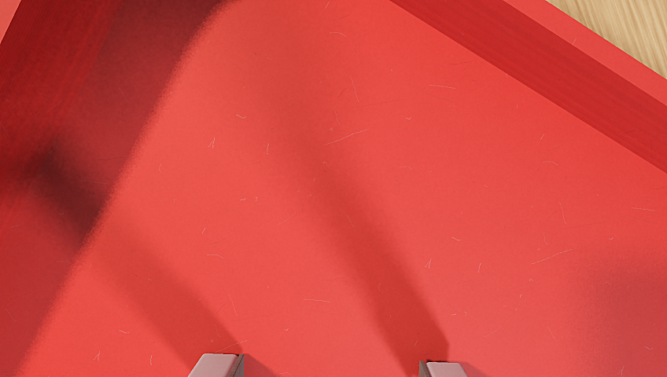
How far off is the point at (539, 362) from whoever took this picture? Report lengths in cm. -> 11.2
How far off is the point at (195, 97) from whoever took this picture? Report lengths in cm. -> 10.0
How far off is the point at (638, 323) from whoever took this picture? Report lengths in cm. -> 11.2
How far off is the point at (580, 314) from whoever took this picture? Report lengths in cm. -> 11.1
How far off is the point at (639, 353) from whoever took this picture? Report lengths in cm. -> 11.3
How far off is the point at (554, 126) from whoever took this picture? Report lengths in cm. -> 10.5
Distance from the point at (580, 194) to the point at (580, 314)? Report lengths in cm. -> 3.8
